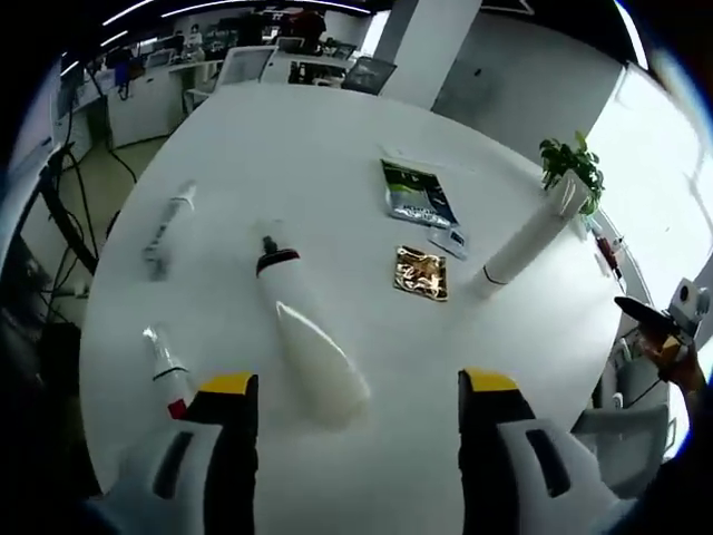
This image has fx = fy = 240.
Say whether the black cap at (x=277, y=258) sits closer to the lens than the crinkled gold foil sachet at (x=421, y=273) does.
Yes

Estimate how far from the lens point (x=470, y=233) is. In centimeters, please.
I'd estimate 34.2 cm.

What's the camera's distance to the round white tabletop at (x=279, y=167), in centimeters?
Looks like 30.9 cm.

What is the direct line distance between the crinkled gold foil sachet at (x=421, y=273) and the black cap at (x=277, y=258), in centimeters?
15.8 cm or so.

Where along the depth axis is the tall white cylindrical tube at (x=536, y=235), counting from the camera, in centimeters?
Close to 18.3 cm.

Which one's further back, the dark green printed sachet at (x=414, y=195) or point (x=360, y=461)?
The dark green printed sachet at (x=414, y=195) is deeper.

